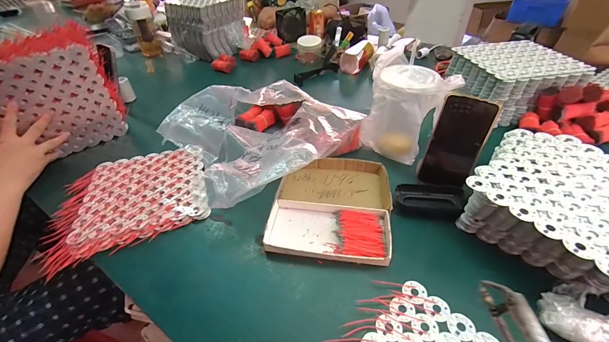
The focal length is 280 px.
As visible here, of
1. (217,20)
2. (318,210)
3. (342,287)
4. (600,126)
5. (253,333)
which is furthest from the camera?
(217,20)

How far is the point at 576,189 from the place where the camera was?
0.38 metres

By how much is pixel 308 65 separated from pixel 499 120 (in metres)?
0.61

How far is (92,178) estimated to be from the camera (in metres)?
0.56

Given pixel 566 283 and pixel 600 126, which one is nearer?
pixel 566 283

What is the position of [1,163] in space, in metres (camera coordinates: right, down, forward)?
(-0.562, -0.015, 0.521)

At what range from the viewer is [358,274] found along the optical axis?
1.305ft

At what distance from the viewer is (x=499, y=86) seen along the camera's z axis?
613 millimetres

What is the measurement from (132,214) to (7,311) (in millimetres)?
393

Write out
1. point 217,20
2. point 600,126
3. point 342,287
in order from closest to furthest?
point 342,287 < point 600,126 < point 217,20

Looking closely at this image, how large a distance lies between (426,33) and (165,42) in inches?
62.16

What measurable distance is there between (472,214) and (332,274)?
0.739ft

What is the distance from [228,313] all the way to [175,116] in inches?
15.83

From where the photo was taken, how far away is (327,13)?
115.1 cm

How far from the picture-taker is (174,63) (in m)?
1.07

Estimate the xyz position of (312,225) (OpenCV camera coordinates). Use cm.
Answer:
(1.3, 9.0, 46.7)

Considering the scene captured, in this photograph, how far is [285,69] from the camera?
3.419 feet

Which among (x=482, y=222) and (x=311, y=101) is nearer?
(x=482, y=222)

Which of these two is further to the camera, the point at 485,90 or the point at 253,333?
the point at 485,90

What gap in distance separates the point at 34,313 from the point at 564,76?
1206 millimetres

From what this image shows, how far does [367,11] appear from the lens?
2327 millimetres

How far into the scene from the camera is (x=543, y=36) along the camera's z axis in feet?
6.05

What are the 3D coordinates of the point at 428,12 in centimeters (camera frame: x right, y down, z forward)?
(77.4, -99.0, 176.6)
